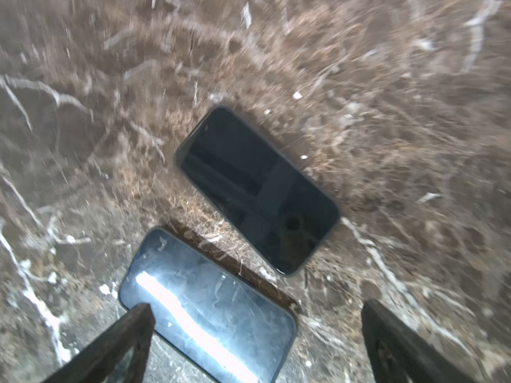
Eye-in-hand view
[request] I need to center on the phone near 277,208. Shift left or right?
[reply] right
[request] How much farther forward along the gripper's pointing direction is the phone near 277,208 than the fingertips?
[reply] 9.7 centimeters
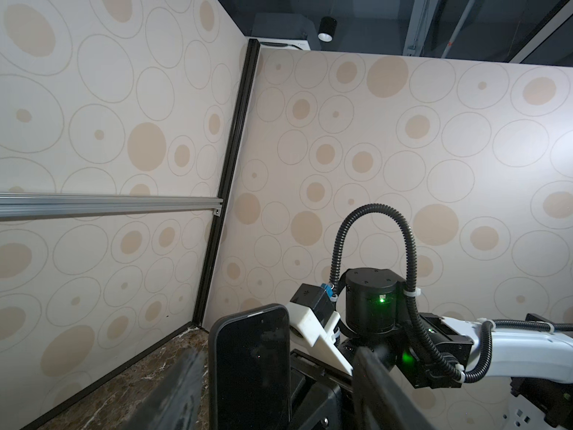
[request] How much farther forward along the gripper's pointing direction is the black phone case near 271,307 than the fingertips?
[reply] 9.6 centimeters
